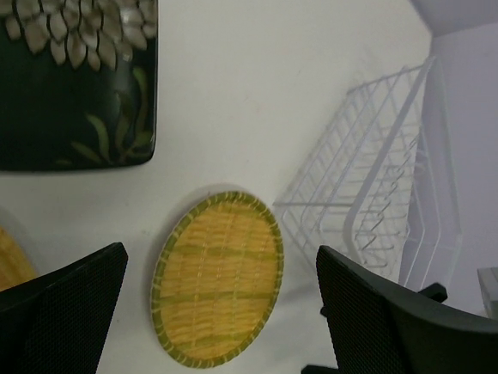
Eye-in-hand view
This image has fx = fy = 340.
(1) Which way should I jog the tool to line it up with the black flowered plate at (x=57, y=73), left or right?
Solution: Left.
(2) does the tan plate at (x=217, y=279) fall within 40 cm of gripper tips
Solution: Yes.
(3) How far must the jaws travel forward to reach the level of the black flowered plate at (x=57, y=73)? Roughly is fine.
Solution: 12 cm.
